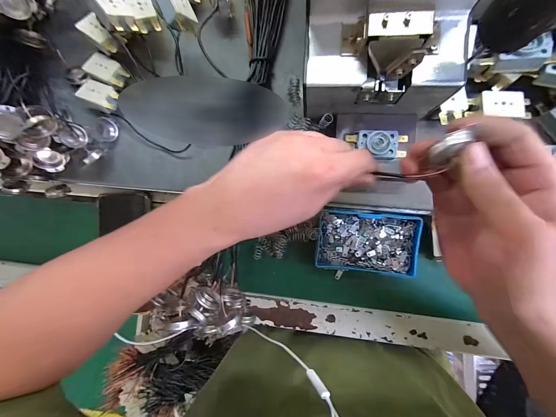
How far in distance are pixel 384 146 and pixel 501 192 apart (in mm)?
115

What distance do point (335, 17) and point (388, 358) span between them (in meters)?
0.37

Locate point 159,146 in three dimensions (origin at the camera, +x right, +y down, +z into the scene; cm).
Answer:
(-14.9, -7.8, 30.4)

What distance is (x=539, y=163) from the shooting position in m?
0.14

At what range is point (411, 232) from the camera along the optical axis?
28.4cm

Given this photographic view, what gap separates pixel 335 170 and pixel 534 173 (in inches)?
4.55

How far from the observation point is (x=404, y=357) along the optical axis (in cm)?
30.0

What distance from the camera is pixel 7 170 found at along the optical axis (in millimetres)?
267

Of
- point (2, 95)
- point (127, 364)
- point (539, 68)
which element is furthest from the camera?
point (127, 364)

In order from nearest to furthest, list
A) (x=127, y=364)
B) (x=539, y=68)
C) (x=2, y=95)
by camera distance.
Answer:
1. (x=539, y=68)
2. (x=2, y=95)
3. (x=127, y=364)

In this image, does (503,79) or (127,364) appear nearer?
(503,79)

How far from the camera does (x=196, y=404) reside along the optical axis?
232mm

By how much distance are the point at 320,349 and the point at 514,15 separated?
1.155 feet

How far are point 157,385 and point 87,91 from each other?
79.4 cm

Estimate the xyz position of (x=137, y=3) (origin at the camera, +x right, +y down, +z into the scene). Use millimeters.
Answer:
(-155, -226, 266)

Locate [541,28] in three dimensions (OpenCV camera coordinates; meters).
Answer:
(0.141, -0.097, 0.129)

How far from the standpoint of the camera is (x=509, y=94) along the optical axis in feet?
0.78

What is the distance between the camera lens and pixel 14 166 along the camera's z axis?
0.27m

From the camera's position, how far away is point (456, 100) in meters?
0.24

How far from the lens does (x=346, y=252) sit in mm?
303

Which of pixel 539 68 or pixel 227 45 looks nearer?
pixel 539 68

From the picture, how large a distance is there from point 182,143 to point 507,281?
329 mm

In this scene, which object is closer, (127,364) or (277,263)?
(277,263)
